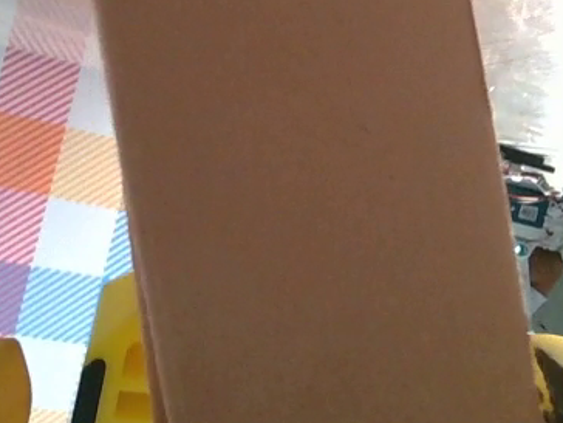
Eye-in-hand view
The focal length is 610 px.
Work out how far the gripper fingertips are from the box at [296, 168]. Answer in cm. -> 4.1 cm
